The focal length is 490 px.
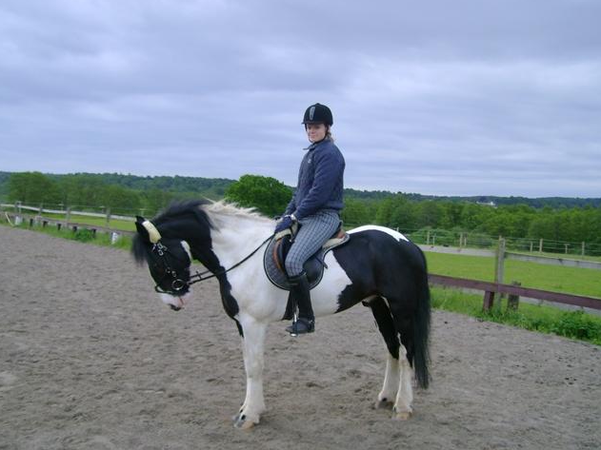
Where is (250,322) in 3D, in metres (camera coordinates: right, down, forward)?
(-0.46, 0.90, 4.43)

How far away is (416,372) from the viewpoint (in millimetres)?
4787

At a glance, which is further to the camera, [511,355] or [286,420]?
[511,355]

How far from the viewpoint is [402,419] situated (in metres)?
4.66

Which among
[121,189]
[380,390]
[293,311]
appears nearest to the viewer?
[293,311]

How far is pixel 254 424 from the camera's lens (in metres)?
4.38

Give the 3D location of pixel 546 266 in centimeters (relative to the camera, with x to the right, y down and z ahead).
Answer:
(1153, 198, 2296)

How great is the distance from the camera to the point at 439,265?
20.8m

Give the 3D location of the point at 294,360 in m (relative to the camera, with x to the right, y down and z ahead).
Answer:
(-0.08, 1.76, 6.29)

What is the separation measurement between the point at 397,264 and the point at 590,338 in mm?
5143

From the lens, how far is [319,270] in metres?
4.44

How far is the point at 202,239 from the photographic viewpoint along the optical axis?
4.60 meters

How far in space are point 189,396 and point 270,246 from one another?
6.08ft

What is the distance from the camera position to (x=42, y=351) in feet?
20.0

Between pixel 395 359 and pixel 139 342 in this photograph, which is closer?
pixel 395 359

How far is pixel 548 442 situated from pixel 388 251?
85.3 inches

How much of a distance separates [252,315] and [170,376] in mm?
1766

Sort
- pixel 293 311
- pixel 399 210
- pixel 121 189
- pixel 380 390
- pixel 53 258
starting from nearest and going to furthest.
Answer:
pixel 293 311, pixel 380 390, pixel 53 258, pixel 399 210, pixel 121 189

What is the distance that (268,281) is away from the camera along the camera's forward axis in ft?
14.5

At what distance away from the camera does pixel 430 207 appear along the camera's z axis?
38.9 metres

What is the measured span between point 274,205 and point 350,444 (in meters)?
14.7

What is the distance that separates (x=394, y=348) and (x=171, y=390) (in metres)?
2.38

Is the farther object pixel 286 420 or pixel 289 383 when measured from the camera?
pixel 289 383
